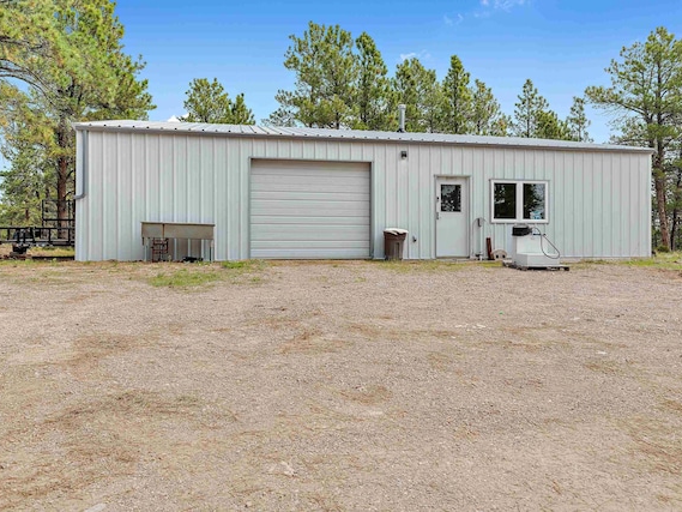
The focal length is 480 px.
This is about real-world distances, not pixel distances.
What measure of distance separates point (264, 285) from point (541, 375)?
4467 millimetres

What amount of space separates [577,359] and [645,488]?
1650 millimetres

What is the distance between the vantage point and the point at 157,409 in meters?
2.36

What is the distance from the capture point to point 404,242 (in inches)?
434

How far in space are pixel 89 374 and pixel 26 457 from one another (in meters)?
1.02

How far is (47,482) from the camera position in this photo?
172 cm

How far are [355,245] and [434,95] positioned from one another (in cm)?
1762

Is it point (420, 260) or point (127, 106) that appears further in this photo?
point (127, 106)

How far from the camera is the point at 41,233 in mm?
13558

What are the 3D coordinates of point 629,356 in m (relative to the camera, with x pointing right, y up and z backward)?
(1.99, -0.69, -3.27)

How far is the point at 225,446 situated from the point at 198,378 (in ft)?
3.02

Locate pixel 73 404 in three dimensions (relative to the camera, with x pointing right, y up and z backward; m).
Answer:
(-1.33, -0.74, -2.42)

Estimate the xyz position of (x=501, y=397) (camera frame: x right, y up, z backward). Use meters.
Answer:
(0.85, -0.75, -2.53)

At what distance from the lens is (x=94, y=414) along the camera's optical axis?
7.57ft

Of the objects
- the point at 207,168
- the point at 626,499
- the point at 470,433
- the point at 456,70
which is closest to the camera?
the point at 626,499

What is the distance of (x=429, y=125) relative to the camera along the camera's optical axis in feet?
86.9

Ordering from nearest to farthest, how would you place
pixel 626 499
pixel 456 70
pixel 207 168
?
pixel 626 499
pixel 207 168
pixel 456 70

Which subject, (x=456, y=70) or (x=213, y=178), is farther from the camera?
(x=456, y=70)

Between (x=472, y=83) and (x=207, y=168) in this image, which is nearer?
(x=207, y=168)

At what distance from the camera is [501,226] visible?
1153 centimetres

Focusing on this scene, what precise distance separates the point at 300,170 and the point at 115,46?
49.8 feet

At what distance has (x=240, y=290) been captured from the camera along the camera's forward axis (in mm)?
6256

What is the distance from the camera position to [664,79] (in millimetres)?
22792
